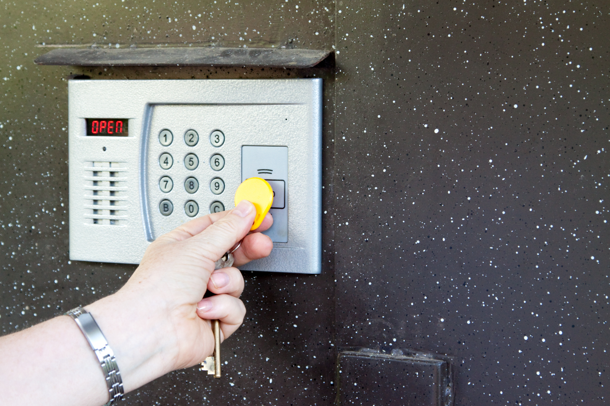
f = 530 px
the keypad at pixel 190,167 physical width:
5.1 centimetres
less depth (the key shaft vs the keypad at pixel 190,167):
The key shaft
the keypad at pixel 190,167 max extent:
7.3 centimetres
the intercom housing_width:
21.1 centimetres
estimated 3D distance, the intercom housing at pixel 192,163 to the yellow key fob at pixel 255,197:
7.3 centimetres
the key shaft at pixel 216,347 distance from the keypad at pixel 190,167:
15.3 centimetres
breadth of the yellow key fob:
3.1 centimetres
